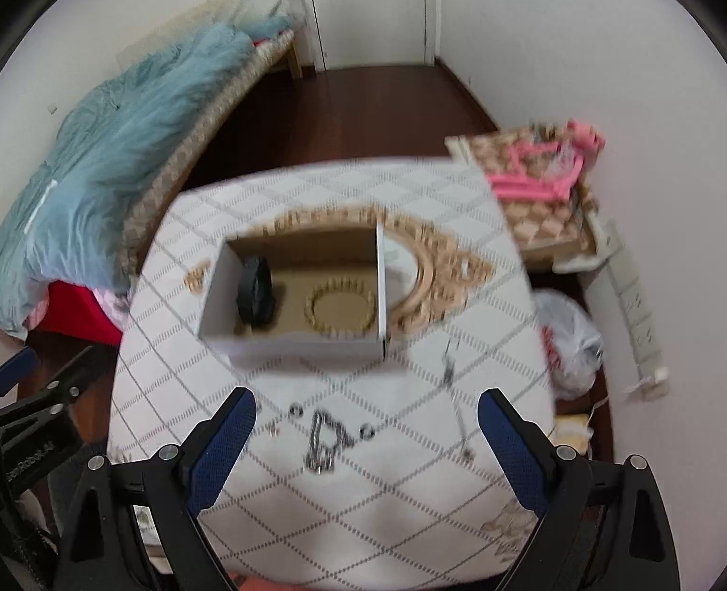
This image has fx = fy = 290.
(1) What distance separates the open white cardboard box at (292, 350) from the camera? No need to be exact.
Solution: 0.27m
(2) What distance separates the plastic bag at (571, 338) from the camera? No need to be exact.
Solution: 0.54m
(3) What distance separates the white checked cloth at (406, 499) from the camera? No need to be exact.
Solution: 0.22m
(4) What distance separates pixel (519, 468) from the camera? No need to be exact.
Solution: 0.07m
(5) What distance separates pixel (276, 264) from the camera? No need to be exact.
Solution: 0.34m
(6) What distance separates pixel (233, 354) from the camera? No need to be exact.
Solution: 0.29m
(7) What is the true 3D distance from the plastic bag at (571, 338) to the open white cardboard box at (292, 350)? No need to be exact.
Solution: 0.61m
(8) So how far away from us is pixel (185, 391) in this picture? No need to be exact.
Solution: 0.29m
